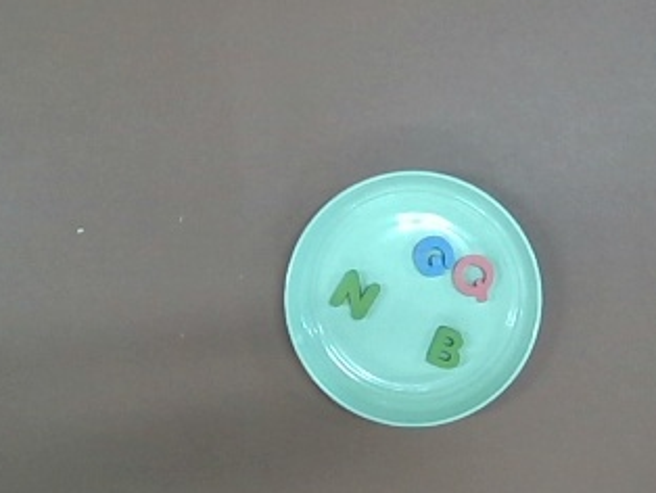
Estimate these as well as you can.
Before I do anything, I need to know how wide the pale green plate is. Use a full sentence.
In reality, the pale green plate is 0.198m wide.

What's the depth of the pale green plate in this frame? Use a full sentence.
From where the picture was taken, the pale green plate is about 0.634m away.

